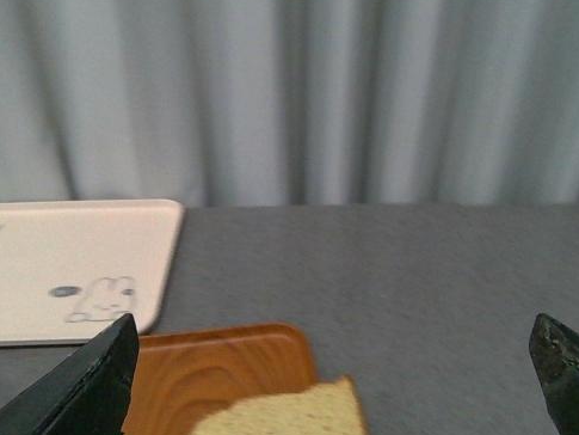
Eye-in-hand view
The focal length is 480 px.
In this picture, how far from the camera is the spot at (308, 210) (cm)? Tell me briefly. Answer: The spot at (308, 210) appears at a camera distance of 69.7 cm.
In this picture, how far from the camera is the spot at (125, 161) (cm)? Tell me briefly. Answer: The spot at (125, 161) appears at a camera distance of 64.5 cm.
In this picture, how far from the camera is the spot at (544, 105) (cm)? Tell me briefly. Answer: The spot at (544, 105) appears at a camera distance of 67.1 cm.
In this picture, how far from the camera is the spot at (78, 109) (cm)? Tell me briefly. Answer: The spot at (78, 109) appears at a camera distance of 60.4 cm.
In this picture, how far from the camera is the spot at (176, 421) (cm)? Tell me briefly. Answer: The spot at (176, 421) appears at a camera distance of 39.7 cm.
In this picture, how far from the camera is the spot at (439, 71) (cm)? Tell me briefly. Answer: The spot at (439, 71) appears at a camera distance of 62.6 cm.
